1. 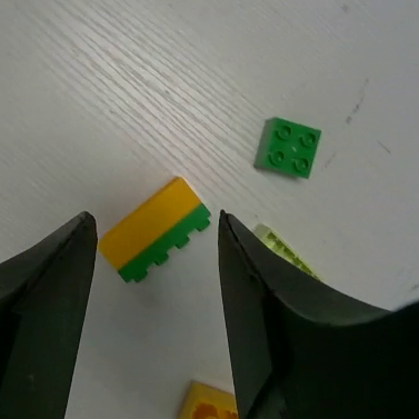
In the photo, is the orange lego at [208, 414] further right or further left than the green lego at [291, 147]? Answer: left
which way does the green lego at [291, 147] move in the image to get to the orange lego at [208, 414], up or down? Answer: down
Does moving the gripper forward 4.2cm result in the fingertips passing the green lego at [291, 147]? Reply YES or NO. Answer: NO
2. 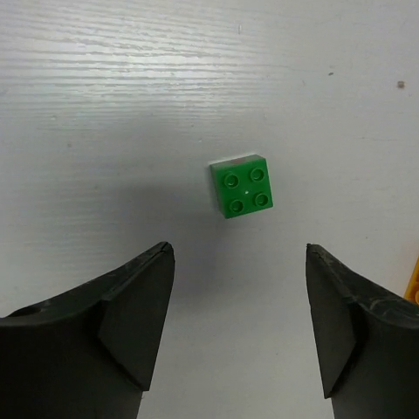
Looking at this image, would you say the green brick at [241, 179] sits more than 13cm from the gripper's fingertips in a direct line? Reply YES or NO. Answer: NO
